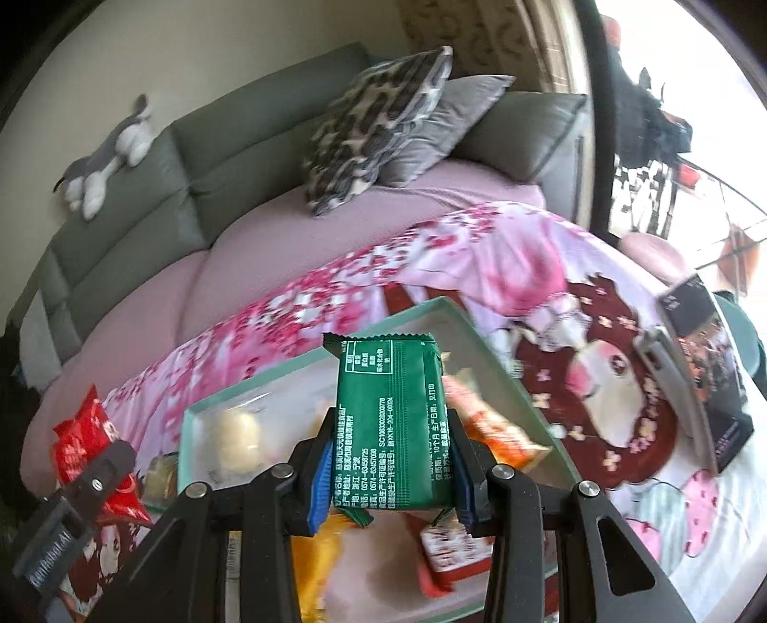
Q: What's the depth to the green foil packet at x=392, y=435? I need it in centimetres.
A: 9.5 centimetres.
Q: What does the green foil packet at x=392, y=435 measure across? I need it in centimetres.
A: 3.8 centimetres.
